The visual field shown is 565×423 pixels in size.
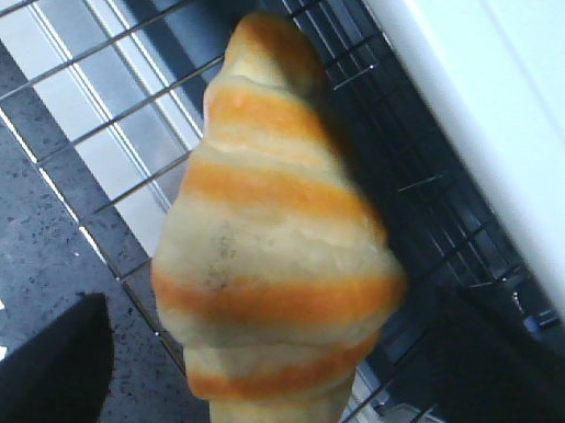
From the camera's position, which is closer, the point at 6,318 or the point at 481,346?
the point at 481,346

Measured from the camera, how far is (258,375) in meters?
0.153

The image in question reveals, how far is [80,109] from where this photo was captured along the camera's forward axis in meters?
0.209

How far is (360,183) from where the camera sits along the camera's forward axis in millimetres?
166

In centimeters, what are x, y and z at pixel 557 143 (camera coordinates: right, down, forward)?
(3.9, -1.0, 7.7)

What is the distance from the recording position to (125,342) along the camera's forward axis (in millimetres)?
248

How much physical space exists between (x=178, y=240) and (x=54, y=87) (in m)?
0.098

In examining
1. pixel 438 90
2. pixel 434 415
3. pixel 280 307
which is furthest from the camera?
pixel 434 415

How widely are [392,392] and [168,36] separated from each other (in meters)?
0.183

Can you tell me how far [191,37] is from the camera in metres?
0.235

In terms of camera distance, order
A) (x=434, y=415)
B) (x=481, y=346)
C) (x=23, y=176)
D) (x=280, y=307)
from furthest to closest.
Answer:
(x=23, y=176)
(x=434, y=415)
(x=280, y=307)
(x=481, y=346)

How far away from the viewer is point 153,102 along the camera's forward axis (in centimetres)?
21.6

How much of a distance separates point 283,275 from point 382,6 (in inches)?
3.47

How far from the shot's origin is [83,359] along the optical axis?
3.76 inches

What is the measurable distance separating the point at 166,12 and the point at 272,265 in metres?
0.135

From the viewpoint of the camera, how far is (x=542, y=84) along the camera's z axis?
76mm

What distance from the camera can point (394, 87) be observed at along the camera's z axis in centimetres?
27.2

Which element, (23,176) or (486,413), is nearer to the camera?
(486,413)

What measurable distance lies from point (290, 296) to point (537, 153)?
3.35 inches

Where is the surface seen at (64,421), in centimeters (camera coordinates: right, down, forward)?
(-3.5, 3.4, 8.9)

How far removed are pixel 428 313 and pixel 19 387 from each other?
0.731ft

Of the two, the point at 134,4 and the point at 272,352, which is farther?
the point at 134,4

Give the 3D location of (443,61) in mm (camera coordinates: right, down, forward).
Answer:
(22, -20, 72)
